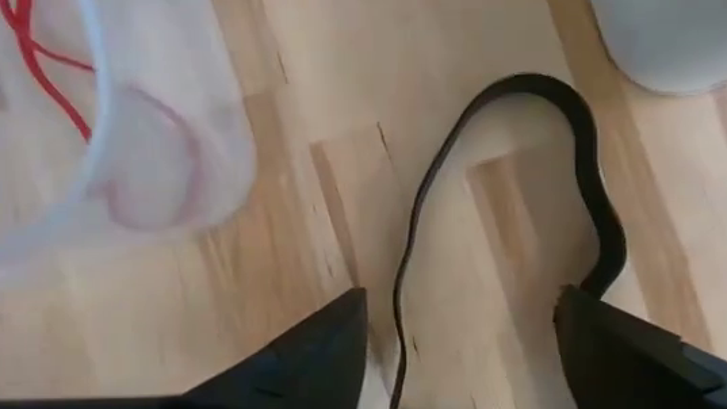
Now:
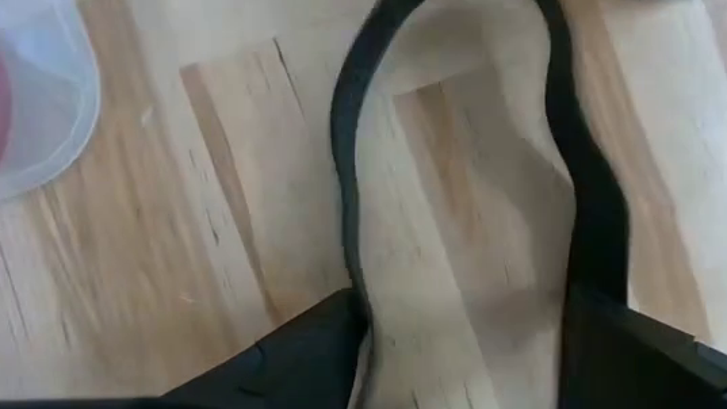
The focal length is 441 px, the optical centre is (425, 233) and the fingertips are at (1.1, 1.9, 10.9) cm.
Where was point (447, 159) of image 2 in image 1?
[503, 213]
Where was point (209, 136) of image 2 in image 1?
[327, 194]
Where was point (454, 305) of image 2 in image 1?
[505, 323]
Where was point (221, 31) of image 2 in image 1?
[340, 118]
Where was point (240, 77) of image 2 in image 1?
[352, 151]
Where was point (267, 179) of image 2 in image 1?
[367, 228]
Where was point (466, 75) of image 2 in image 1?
[521, 152]
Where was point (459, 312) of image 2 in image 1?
[509, 327]
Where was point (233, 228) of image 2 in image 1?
[342, 262]
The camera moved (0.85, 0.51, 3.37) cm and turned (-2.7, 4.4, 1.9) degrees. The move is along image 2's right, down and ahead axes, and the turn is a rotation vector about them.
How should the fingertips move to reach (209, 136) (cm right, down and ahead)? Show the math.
Same point in image 1: (327, 194)
Lens distortion: small
Without the rotation = (327, 194) rotated by (2.7, -4.4, -1.9) degrees = (289, 176)
Parallax in x = 289 - 209 = 80 px
Pixels from centre = 289 - 425 = -136 px
Depth = (focal length * move right - pixels from centre * move ahead) / parallax = (441 * 0.85 - (-136) * 3.37) / 80 = (374.85 - (-458.32)) / 80 = 833.17 / 80 = 10.4 cm
Right of the camera = (x - centre x) * depth / focal length = (209 - 425) * 10.4 / 441 = -5.1 cm
Down from the camera = (y - centre y) * depth / focal length = (136 - 233) * 10.4 / 441 = -2.3 cm
Offset = (right, down, depth) - fingertips = (-5.1, -2.3, 10.4) - (1.1, 1.9, 10.9) = (-6.2, -4.2, -0.5) cm
Between the fingers? no
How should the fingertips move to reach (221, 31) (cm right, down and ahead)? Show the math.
Same point in image 1: (340, 118)
Lens distortion: small
Without the rotation = (340, 118) rotated by (2.7, -4.4, -1.9) degrees = (299, 97)
Parallax in x = 299 - 221 = 78 px
Pixels from centre = 299 - 425 = -126 px
Depth = (focal length * move right - pixels from centre * move ahead) / parallax = (441 * 0.85 - (-126) * 3.37) / 78 = (374.85 - (-424.62)) / 78 = 799.47 / 78 = 10.2 cm
Right of the camera = (x - centre x) * depth / focal length = (221 - 425) * 10.2 / 441 = -4.7 cm
Down from the camera = (y - centre y) * depth / focal length = (31 - 233) * 10.2 / 441 = -4.7 cm
Offset = (right, down, depth) - fingertips = (-4.7, -4.7, 10.2) - (1.1, 1.9, 10.9) = (-5.8, -6.6, -0.7) cm
Between the fingers? no
